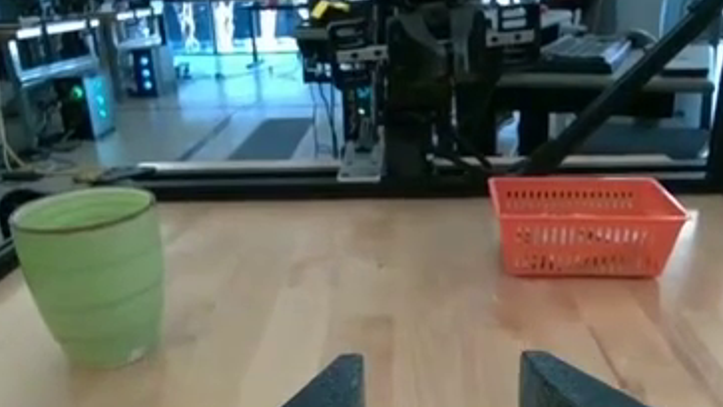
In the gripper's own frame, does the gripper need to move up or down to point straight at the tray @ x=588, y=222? down
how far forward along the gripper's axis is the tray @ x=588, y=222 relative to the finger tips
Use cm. 39
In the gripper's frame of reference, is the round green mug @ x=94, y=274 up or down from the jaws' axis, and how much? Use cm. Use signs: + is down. 9
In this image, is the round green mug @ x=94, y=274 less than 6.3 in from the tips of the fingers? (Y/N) N
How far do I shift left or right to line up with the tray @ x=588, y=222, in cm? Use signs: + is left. -16
